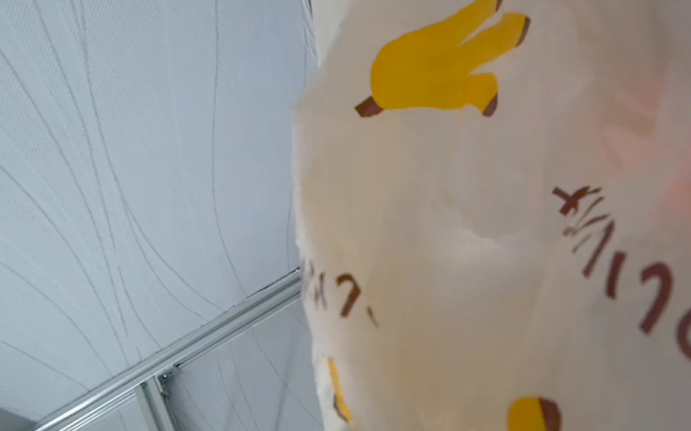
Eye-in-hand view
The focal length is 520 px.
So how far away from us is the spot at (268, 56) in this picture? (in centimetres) Around 67 cm.
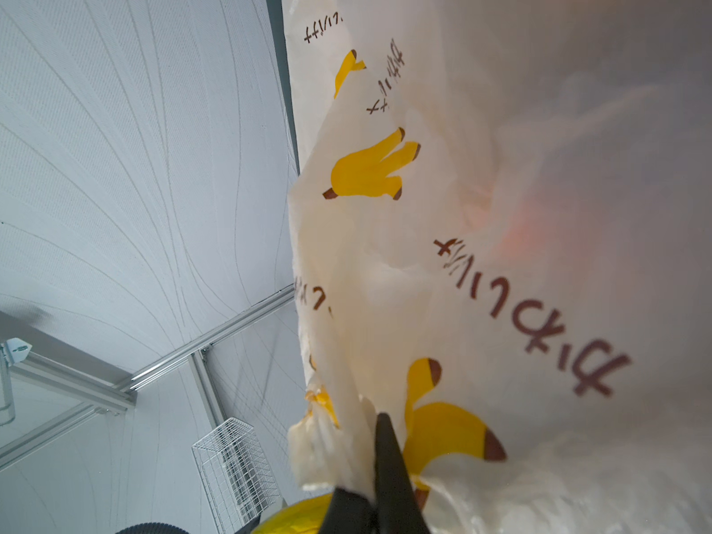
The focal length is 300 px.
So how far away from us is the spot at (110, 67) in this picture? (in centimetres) Around 39 cm.
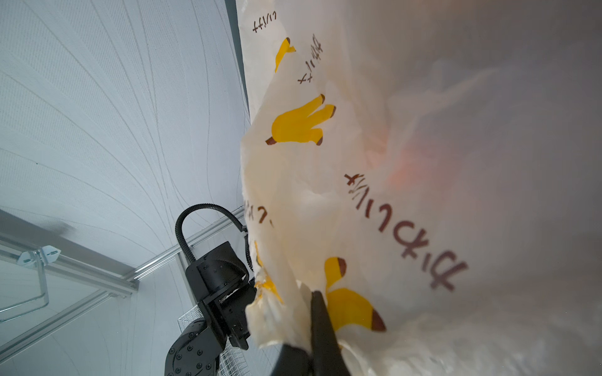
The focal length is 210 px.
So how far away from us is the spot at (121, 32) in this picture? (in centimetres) Around 37 cm.
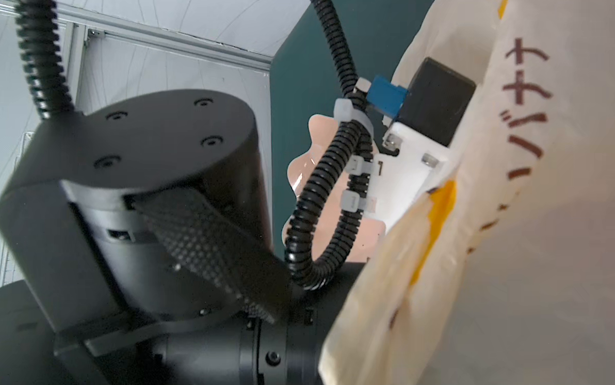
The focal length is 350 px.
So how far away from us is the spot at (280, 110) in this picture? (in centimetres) Around 79 cm.
